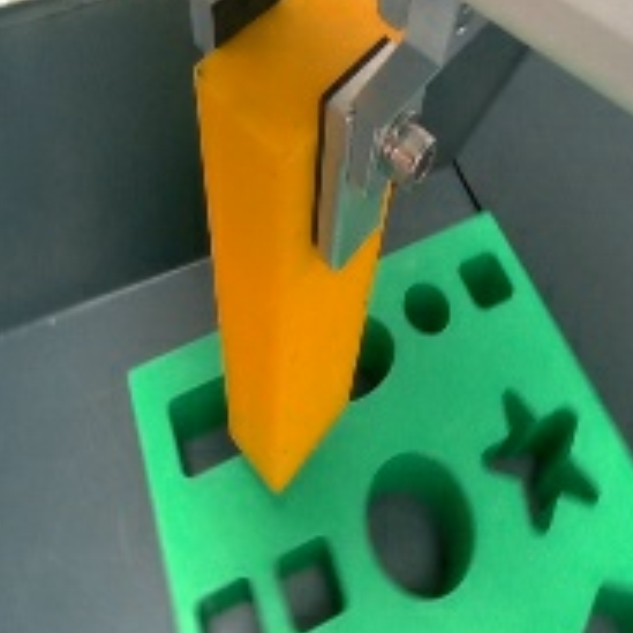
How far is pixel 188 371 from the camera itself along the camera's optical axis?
28.8 centimetres

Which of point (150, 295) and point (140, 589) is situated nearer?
point (140, 589)

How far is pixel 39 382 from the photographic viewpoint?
1.083ft

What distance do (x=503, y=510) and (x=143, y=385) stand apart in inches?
7.38

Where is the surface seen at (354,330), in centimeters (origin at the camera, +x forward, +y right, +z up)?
(21.6, 1.5, -0.4)

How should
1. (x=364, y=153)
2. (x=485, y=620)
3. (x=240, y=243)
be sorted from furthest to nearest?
(x=485, y=620), (x=240, y=243), (x=364, y=153)

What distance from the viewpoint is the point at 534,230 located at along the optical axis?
374 mm

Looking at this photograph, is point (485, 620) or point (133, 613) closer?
point (485, 620)

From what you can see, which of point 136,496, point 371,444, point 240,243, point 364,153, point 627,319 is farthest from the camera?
point 627,319

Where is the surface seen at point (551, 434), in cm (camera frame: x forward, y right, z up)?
(31.3, 13.0, -4.9)

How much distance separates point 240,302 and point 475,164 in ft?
0.939

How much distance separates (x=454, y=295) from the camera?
1.044 feet

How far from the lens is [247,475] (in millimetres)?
270

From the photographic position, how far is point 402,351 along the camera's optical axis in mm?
302

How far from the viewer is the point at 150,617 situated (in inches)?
11.27

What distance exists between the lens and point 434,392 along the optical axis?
0.965ft

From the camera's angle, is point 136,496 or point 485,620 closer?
point 485,620

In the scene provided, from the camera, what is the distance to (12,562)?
29.0cm

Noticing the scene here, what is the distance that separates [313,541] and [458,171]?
25.1cm

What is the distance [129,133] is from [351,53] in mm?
216

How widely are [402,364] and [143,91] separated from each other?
0.187m

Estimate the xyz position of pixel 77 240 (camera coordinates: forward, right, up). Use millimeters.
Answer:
(329, -152, 36)

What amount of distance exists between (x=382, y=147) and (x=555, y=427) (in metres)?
0.234
